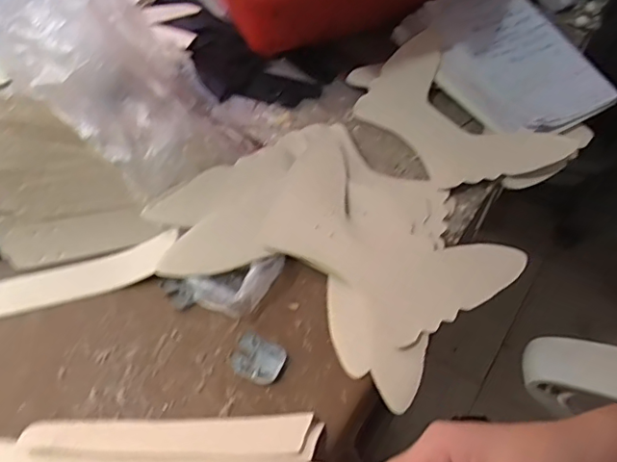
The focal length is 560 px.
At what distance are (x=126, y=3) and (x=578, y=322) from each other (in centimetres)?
115.4

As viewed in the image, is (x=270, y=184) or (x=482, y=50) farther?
(x=482, y=50)

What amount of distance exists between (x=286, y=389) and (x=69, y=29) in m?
0.33

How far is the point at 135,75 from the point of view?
1.593 ft

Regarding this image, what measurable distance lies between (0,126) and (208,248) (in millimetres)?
186

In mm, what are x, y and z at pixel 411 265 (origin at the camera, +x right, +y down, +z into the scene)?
(85, 28, 460)

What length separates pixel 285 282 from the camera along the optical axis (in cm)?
46.3

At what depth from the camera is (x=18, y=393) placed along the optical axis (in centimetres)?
40.4

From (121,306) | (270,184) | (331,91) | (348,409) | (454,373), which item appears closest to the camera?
(348,409)

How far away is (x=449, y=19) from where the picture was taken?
66.1 cm

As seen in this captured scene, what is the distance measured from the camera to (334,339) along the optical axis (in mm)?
430

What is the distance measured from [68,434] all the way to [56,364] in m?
0.07

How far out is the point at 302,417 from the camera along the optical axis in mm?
384

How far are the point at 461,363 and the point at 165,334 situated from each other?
0.94 m

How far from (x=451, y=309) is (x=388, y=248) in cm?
7.2

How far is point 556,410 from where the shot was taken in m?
0.58

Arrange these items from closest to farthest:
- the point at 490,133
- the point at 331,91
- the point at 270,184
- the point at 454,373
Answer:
the point at 270,184 → the point at 490,133 → the point at 331,91 → the point at 454,373

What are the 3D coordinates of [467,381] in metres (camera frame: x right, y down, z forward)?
(0.352, 0.334, 1.232)

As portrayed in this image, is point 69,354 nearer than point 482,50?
Yes

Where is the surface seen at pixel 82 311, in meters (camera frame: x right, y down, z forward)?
(-0.176, 0.063, 0.444)

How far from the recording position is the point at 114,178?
0.46 meters

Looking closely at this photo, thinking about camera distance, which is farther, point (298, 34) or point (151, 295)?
point (298, 34)

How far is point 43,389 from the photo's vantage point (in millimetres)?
406
